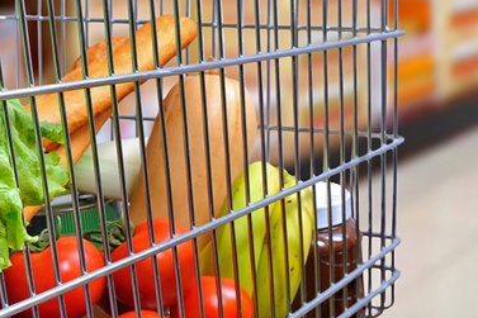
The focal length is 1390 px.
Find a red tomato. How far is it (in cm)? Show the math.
Position in the image: (50, 280)
Opposite edges: (6, 288), (104, 264)
Span in pixels = sqrt((104 - 6)^2 + (288 - 264)^2) = 101 px
True span ≈ 7.3 cm
Depth = focal length * true span / span in pixels = 1390 * 7.3 / 101 = 100.5 cm
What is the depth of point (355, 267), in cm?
125.3
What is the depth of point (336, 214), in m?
1.241
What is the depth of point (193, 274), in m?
1.081
